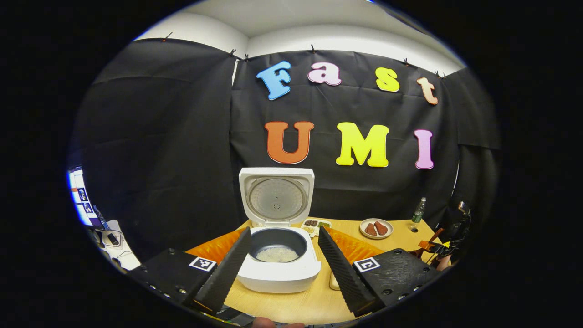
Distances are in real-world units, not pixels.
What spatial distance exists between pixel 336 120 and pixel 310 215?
0.66 m

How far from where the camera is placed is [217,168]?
31.29 inches

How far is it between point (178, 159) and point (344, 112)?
94.8 cm

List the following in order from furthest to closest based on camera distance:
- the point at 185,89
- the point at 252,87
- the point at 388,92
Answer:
the point at 252,87, the point at 388,92, the point at 185,89

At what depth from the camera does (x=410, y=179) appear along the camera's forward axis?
0.68 meters

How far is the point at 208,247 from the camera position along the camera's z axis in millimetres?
86

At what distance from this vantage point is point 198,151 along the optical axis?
682 millimetres

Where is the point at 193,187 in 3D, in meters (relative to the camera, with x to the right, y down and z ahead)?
(-0.532, 0.130, 0.660)

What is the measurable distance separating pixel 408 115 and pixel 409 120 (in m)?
0.04

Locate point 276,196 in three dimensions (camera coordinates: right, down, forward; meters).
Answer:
(-0.044, 0.097, 0.417)

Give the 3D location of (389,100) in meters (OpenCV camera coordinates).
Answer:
(0.594, -0.454, 0.646)

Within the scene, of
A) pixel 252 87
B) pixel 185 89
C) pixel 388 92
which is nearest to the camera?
pixel 185 89

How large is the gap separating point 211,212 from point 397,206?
3.830 ft

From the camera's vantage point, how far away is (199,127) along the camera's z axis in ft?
2.19

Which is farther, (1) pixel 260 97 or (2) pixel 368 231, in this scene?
(1) pixel 260 97

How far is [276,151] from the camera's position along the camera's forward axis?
2.795ft

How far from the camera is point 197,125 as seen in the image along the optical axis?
0.65 m

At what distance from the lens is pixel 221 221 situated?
809mm

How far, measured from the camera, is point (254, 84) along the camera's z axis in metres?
0.82

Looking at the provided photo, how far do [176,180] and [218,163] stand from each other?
29.1cm

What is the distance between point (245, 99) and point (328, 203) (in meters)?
0.92

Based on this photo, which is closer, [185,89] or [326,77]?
[185,89]
